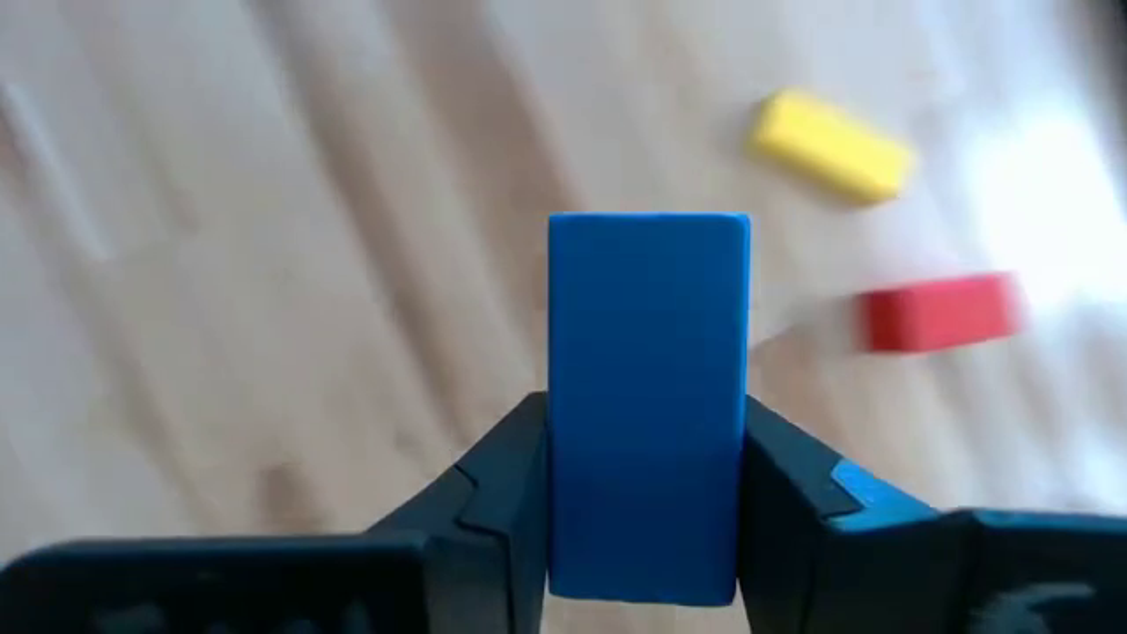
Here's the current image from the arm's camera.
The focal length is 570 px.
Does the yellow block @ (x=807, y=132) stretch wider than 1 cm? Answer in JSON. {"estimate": true}
